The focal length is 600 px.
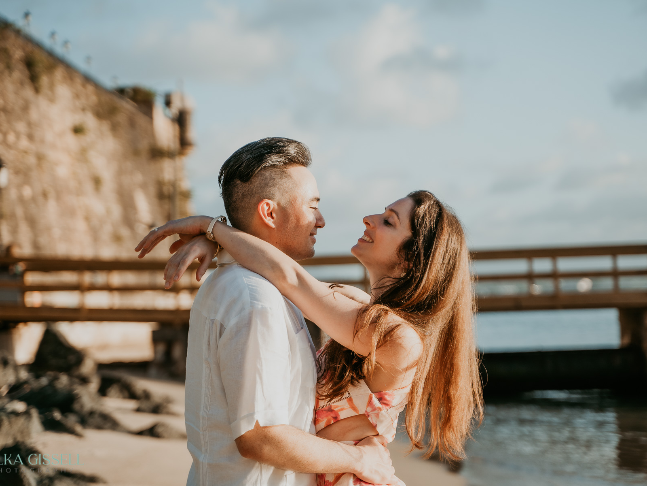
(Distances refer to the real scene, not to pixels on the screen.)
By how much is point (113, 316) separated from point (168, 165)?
15609mm

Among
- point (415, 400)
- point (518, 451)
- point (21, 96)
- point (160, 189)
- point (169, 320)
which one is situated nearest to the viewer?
point (415, 400)

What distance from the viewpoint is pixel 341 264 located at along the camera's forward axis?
9318 mm

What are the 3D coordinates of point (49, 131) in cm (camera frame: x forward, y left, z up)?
(1627, 742, 301)

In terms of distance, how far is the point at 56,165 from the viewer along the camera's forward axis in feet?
53.9

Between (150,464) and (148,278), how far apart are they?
630 inches

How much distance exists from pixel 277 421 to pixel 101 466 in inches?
158

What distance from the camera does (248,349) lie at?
1.53 meters

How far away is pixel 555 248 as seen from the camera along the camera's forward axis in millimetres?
9647

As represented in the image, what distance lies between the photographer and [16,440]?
493cm

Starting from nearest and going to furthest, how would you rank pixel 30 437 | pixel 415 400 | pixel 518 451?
pixel 415 400 < pixel 30 437 < pixel 518 451

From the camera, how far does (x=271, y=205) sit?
1.92m

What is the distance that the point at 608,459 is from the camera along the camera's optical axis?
6175 millimetres

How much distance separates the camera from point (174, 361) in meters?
9.80

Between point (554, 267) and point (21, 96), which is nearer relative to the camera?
point (554, 267)

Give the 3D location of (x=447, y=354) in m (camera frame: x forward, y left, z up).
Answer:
(2.17, -0.45, -0.40)

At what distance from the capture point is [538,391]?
9.91m

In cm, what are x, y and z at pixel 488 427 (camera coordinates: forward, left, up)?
(770, -213, -238)

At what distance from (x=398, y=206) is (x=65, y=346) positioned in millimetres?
7751

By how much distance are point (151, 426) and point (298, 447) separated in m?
4.88

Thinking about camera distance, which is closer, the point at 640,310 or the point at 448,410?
the point at 448,410

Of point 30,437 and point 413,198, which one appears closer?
point 413,198

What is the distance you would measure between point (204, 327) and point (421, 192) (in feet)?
3.42
